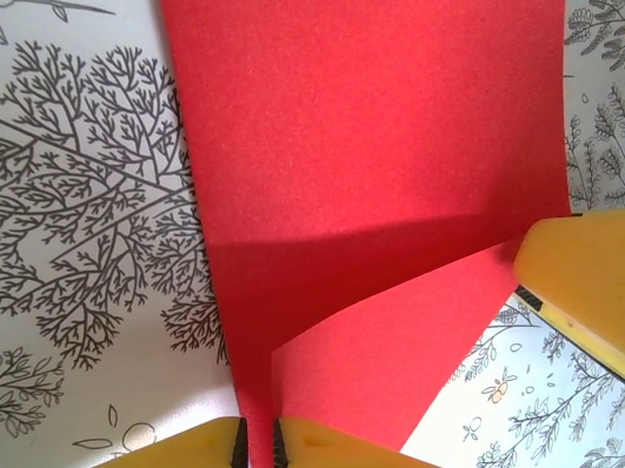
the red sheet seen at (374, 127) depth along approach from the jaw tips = 4.6 cm
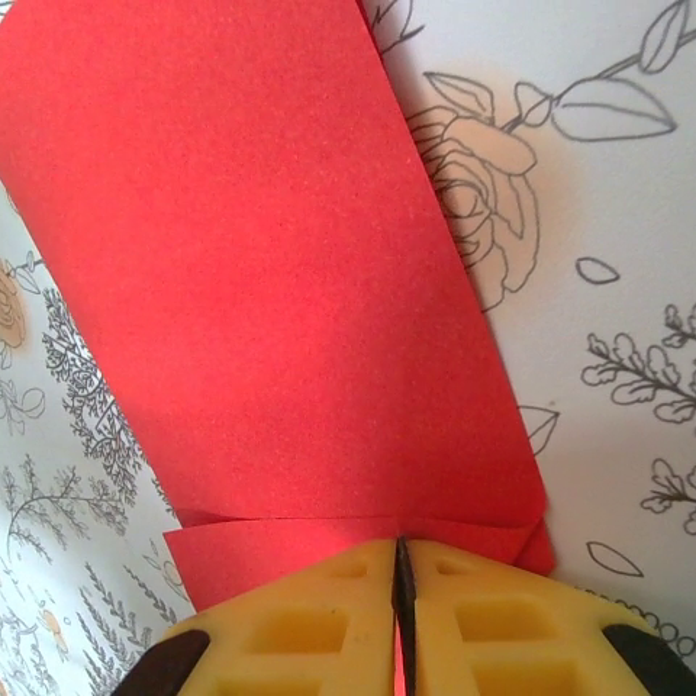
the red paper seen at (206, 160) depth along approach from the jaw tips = 2.7 cm
